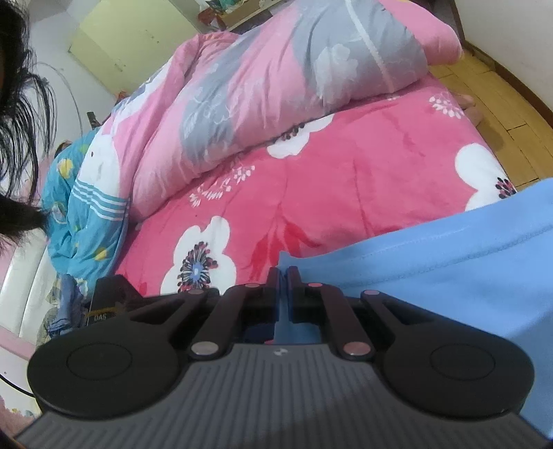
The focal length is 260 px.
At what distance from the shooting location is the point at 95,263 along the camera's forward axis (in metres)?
0.692

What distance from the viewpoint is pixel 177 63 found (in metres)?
0.693

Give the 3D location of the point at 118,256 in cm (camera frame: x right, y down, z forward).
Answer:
(-55.5, 13.3, 73.7)

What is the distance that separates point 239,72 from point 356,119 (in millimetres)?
271

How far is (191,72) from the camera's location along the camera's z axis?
2.261 feet

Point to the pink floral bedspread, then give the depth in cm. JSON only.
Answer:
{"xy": [346, 180], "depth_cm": 38.0}

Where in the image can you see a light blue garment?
(449, 269)

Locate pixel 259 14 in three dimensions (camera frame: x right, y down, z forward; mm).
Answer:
(-137, -1210, 1175)

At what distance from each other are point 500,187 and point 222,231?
47.0 cm

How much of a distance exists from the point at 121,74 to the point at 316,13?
5.914 ft

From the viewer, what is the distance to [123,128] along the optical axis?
668 millimetres

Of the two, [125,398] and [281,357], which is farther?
[281,357]

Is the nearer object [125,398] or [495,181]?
[125,398]

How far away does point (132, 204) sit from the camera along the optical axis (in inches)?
27.75

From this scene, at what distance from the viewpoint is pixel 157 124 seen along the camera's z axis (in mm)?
682

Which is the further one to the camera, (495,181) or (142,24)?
(142,24)

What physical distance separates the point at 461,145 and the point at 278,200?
0.312 metres

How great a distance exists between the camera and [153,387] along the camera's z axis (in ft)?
0.134

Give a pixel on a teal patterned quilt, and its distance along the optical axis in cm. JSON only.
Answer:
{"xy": [79, 207], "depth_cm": 72.5}

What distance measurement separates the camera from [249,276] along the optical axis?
0.394 metres
